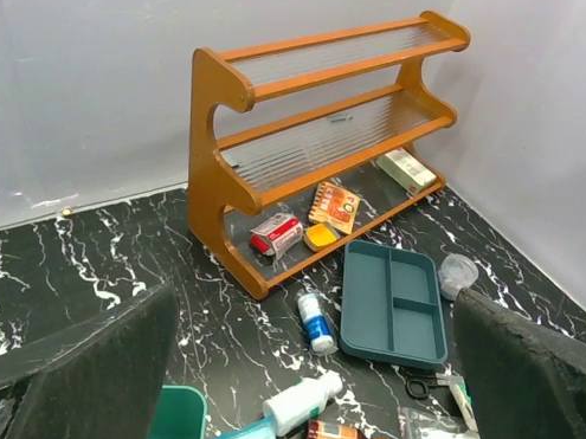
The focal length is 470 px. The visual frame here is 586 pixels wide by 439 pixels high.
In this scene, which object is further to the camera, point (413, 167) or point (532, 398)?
point (413, 167)

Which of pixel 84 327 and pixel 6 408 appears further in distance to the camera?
pixel 84 327

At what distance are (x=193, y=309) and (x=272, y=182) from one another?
21.0 centimetres

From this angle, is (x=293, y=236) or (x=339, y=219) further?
(x=339, y=219)

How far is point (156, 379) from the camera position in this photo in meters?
0.133

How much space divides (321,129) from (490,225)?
41.6 centimetres

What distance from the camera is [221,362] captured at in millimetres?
605

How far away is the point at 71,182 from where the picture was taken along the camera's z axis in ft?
2.443

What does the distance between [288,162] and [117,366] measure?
22.78 inches

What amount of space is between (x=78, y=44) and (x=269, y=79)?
0.878 ft

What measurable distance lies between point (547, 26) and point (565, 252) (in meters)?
0.411

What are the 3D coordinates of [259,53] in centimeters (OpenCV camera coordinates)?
(-4.2, -21.1, 60.4)

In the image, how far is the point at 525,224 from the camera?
0.908 m

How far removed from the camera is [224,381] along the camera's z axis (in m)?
0.586

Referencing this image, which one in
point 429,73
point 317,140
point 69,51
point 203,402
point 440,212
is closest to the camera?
point 203,402

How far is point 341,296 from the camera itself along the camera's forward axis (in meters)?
0.721

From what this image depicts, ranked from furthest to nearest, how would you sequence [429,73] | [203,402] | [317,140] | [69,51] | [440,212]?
[429,73] → [440,212] → [317,140] → [69,51] → [203,402]

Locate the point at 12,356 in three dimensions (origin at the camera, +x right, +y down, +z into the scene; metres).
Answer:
(-0.054, 0.027, 0.091)

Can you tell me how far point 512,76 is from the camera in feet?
2.840

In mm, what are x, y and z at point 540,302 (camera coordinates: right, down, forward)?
(438, 146, 789)

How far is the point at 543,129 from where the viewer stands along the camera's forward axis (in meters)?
0.836

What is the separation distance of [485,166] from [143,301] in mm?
947

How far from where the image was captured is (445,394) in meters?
0.626
